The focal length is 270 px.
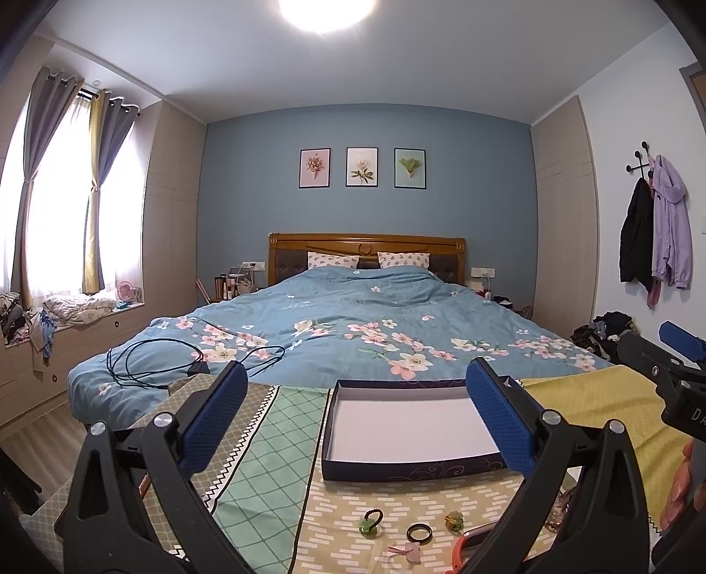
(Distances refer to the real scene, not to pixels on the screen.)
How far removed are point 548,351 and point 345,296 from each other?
3.338 ft

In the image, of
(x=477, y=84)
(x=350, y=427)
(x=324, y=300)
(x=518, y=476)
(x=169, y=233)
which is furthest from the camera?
(x=169, y=233)

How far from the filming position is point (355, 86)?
6.473ft

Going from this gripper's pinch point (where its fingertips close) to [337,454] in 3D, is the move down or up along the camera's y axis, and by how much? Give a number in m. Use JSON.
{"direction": "down", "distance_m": 0.163}

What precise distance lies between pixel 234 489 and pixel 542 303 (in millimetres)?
2808

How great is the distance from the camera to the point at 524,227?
2.308 meters

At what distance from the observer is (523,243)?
2.330m

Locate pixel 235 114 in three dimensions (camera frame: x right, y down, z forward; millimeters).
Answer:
(-1312, -1854, 2317)

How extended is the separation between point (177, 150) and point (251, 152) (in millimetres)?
800

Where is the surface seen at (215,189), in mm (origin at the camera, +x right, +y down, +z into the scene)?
(-1498, -1018, 2497)

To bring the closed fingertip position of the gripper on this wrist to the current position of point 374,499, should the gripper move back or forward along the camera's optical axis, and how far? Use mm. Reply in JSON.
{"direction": "forward", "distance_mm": 73}

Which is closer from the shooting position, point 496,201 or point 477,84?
point 477,84

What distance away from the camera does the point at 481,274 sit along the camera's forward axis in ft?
7.877

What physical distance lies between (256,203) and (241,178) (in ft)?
1.144

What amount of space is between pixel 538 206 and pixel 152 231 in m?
3.716

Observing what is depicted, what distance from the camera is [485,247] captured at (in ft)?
7.778

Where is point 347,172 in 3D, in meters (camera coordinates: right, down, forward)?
(-0.080, -1.040, 2.384)

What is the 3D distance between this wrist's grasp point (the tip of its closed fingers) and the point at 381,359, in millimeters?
563

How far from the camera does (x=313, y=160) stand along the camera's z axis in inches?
94.19

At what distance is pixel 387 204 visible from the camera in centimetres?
239.5

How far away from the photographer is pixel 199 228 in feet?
8.389

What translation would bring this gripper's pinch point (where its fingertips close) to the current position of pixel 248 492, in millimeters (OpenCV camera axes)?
(-105, 169, 63)

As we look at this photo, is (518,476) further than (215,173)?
No

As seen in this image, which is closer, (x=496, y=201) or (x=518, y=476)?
(x=518, y=476)

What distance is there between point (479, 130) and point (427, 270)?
1593 millimetres

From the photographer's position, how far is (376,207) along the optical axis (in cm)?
240.7

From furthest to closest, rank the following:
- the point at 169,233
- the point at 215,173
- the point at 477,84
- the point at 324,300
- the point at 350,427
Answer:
the point at 215,173
the point at 169,233
the point at 477,84
the point at 324,300
the point at 350,427
